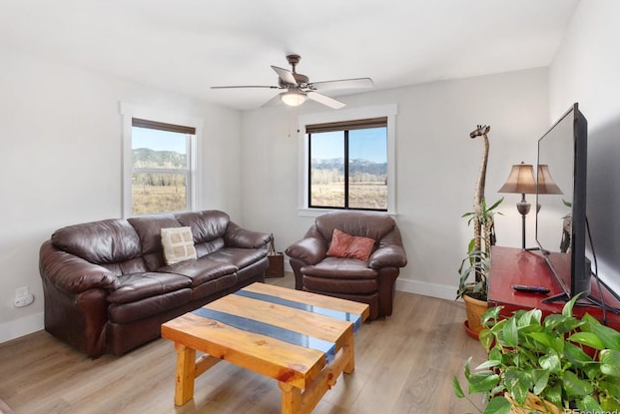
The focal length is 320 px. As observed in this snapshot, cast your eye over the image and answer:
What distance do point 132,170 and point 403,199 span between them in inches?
126

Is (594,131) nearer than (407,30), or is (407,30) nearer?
(594,131)

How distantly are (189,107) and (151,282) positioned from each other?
2511 mm

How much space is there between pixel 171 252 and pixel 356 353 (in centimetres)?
212

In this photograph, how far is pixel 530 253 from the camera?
2.34 metres

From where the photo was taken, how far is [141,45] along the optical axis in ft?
8.84

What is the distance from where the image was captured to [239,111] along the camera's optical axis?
5.01 metres

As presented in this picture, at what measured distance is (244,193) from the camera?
5129 mm

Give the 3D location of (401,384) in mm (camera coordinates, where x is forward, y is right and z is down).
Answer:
(2097, 606, 1173)

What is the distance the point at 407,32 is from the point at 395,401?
8.49 feet

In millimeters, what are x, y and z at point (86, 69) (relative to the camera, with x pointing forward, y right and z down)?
(3166, -2216, -1365)

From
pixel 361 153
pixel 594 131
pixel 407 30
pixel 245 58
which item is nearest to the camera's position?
pixel 594 131

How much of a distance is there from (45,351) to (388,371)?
2.65m

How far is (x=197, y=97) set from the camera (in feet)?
13.8

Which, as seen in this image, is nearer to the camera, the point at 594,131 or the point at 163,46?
the point at 594,131

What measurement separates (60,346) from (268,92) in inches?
132

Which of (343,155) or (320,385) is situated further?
(343,155)

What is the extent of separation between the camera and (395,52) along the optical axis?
283cm

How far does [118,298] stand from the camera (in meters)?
2.38

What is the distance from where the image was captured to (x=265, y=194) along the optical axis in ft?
16.2

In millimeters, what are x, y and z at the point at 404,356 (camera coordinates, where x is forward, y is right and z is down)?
(2435, 727, 1147)

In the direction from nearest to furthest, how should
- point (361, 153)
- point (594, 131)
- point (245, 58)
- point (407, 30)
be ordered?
point (594, 131) < point (407, 30) < point (245, 58) < point (361, 153)

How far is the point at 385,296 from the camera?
306 centimetres
